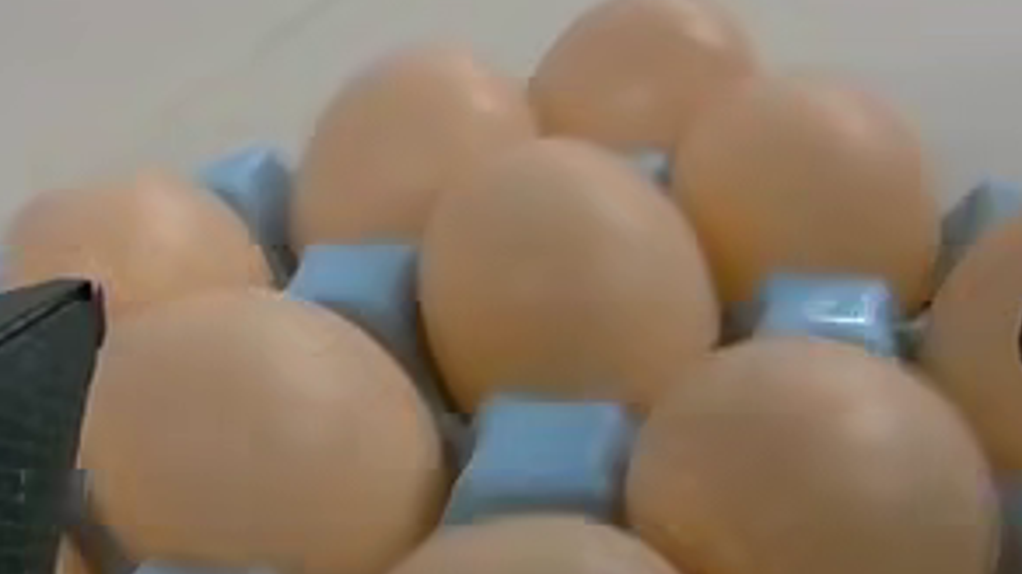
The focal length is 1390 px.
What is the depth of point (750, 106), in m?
0.221
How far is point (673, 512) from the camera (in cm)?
15.5
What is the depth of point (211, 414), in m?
0.161
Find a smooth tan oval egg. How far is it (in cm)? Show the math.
Location: (803, 474)
Opposite edges: (630, 465), (999, 525)
Span in the image = sqrt((999 - 630)^2 + (525 - 465)^2) = 374 px
Physical span ≈ 4.1 cm
Distance from the camera = focal length * physical span / span in the image = 1390 * 4.1 / 374 = 15.2 cm
